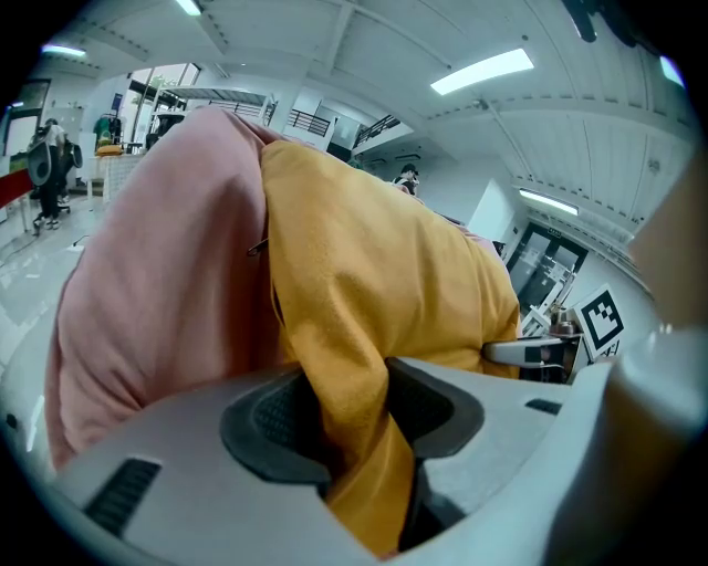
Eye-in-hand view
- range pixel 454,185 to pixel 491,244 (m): 3.9
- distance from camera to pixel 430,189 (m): 3.6
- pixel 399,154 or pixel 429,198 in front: pixel 429,198
